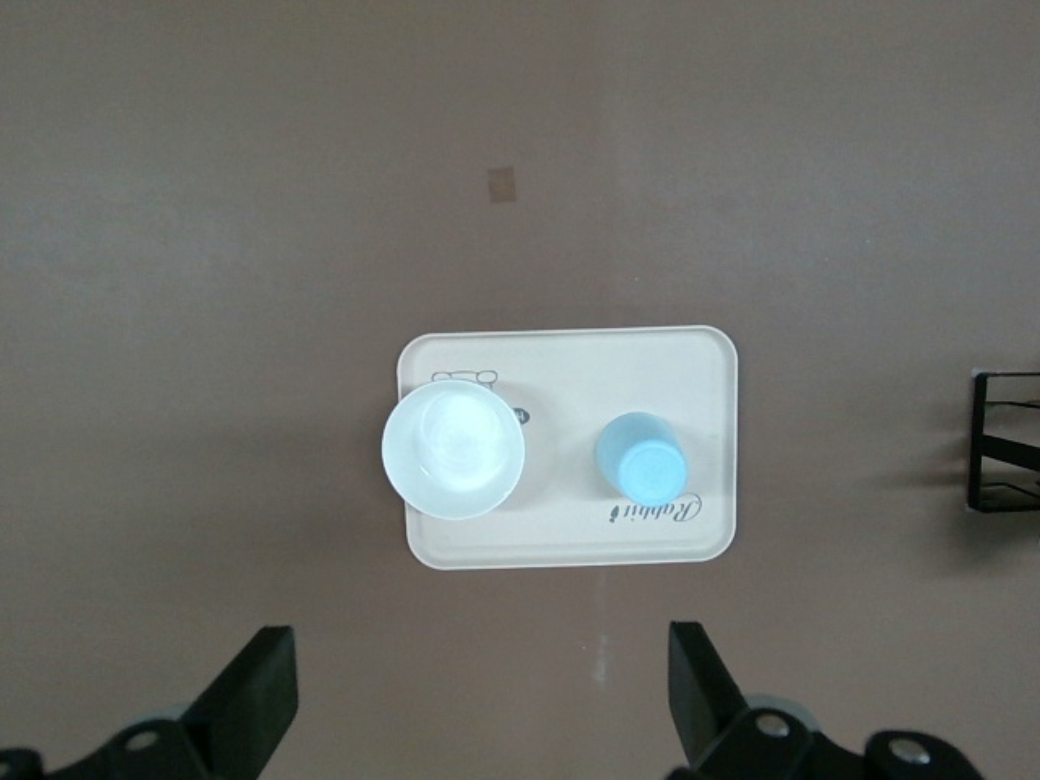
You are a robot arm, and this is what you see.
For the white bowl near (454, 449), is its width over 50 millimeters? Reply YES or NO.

YES

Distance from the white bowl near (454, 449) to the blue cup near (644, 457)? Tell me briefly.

roughly 172 millimeters

